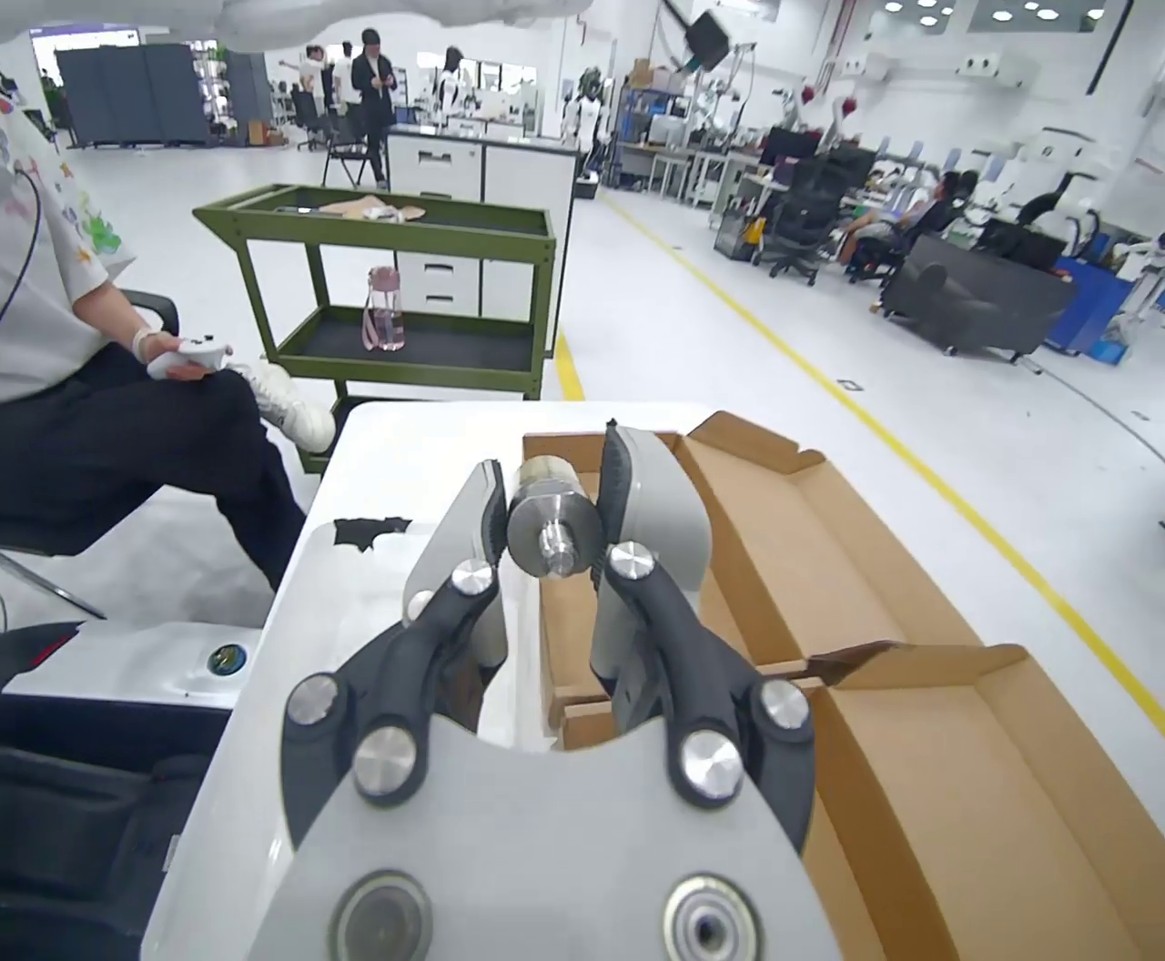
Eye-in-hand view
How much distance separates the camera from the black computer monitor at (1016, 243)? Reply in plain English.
The range from the camera to the black computer monitor at (1016, 243) is 228.2 cm.
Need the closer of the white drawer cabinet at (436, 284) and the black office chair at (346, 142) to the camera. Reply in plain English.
The white drawer cabinet at (436, 284) and the black office chair at (346, 142) differ in depth, and the closer of them is the white drawer cabinet.
